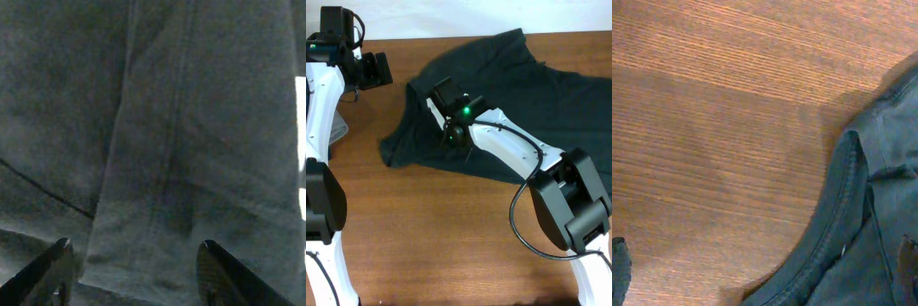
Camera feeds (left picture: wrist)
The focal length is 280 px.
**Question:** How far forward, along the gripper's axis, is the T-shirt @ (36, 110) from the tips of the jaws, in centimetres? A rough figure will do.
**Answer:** The forward distance from the fingertips along the gripper's pointing direction to the T-shirt @ (36, 110) is 5 cm.

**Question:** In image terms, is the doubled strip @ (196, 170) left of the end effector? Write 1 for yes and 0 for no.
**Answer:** 0

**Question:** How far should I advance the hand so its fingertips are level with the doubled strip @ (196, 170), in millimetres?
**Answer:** The doubled strip @ (196, 170) lies ahead of the gripper tips, along the gripper axis, by 32 mm.

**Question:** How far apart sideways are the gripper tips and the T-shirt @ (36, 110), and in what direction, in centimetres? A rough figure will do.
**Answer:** Measured left/right from the fingertips, the T-shirt @ (36, 110) sits 4 cm to the left.

